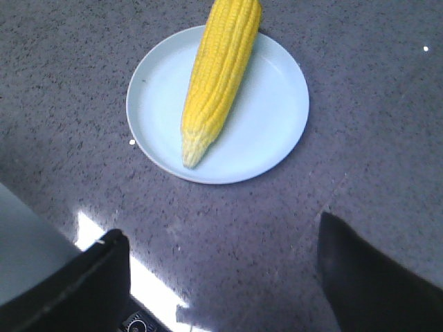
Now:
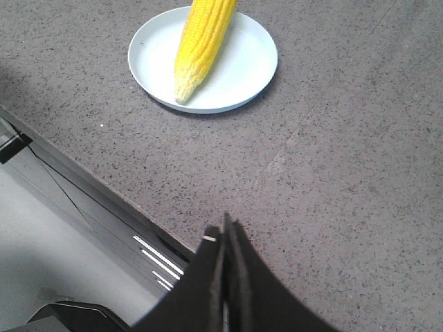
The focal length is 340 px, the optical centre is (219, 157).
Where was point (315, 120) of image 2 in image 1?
[351, 188]
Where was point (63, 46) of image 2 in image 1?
[51, 83]
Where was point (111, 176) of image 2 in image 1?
hidden
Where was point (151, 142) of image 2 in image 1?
[156, 218]
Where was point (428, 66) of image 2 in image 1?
out of view
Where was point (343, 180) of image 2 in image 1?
hidden
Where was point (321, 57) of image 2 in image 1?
[363, 93]
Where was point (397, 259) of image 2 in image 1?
out of view
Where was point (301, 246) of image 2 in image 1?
out of view
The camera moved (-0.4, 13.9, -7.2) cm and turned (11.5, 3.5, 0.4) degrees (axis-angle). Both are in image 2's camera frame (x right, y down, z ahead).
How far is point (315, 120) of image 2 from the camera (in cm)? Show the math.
Match in image 1: (351, 188)
Lens distortion: small
Without the rotation = (351, 188) rotated by (-11.5, -3.5, -0.4) degrees = (333, 257)
Shift in y = 257 − 120 = 137 px
Pixels from centre = 257 − 157 = 100 px
Depth = (focal length × move down − pixels from centre × move ahead) / shift = (340 × 13.9 − 100 × (-7.2)) / 137 = (4726 − (-720)) / 137 = 5446 / 137 = 39.8 cm
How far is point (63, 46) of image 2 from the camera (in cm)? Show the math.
Match in image 1: (51, 83)
Lens distortion: small
Without the rotation = (51, 83) rotated by (-11.5, -3.5, -0.4) degrees = (28, 152)
Shift in y = 152 − 46 = 106 px
Pixels from centre = 152 − 157 = -5 px
Depth = (focal length × move down − pixels from centre × move ahead) / shift = (340 × 13.9 − (-5) × (-7.2)) / 106 = (4726 − 36) / 106 = 4690 / 106 = 44.2 cm
